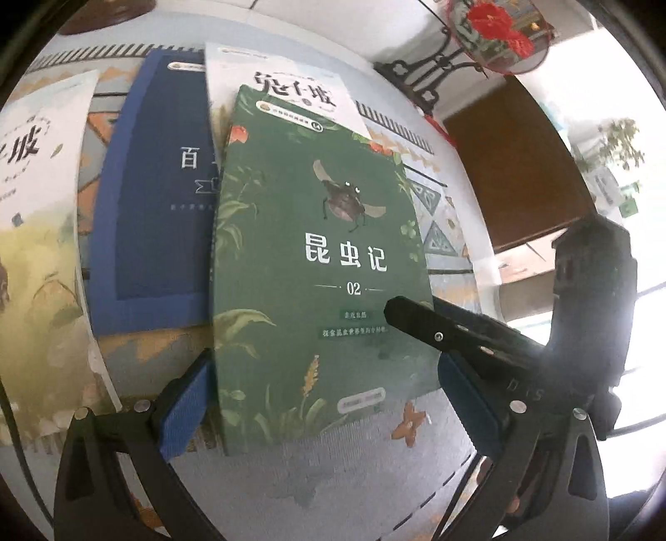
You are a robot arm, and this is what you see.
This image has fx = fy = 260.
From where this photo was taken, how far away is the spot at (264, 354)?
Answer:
4.4 inches
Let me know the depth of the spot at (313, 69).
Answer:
8.6 inches
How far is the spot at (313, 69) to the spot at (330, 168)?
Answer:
6.4 inches
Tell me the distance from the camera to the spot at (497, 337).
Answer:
6.5 inches
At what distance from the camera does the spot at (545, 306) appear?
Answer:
11.6 inches
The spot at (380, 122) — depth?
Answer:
10.7 inches
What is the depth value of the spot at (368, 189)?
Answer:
7.6 inches
